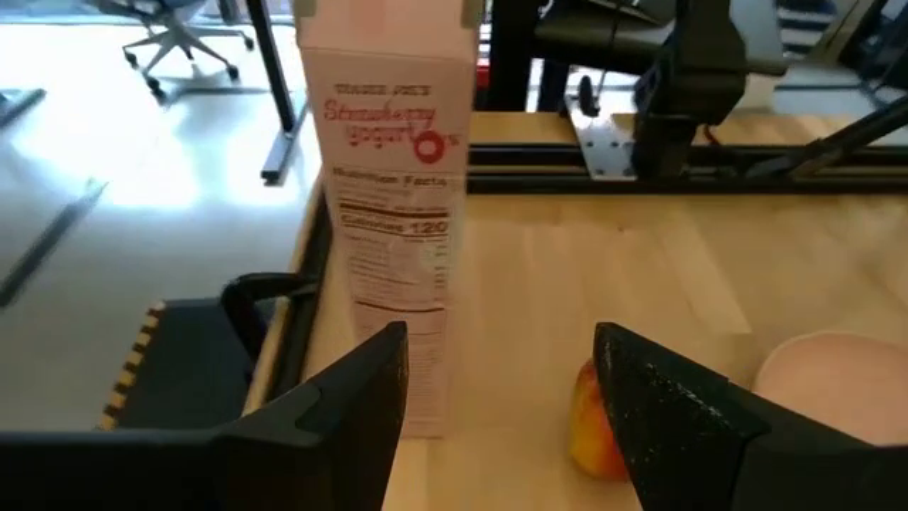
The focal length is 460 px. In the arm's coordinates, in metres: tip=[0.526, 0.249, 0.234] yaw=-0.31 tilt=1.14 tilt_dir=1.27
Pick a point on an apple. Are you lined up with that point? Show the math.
Apple: at (598, 459)
Going straight down, the gripper lands: below the image
Offset right in the image ~ 0.074 m
Offset up in the image ~ 0.052 m
Image right, in the arm's axes = (cos(yaw), sin(yaw)) = (cos(-0.31), sin(-0.31)) = (0.952, -0.305)
Image up, in the arm's axes = (-sin(yaw), cos(yaw)) = (0.305, 0.952)
Move = offset right * image right + offset up * image up = 0.074 * (0.952, -0.305) + 0.052 * (0.305, 0.952) = (0.086, 0.027) m
New position = tip + move = (0.526, 0.249) + (0.086, 0.027) = (0.612, 0.276) m
Distance to move = sqrt(0.086**2 + 0.027**2) = 0.090 m
Lined up (within 0.02 m)? 0.090 >= 0.02, so no
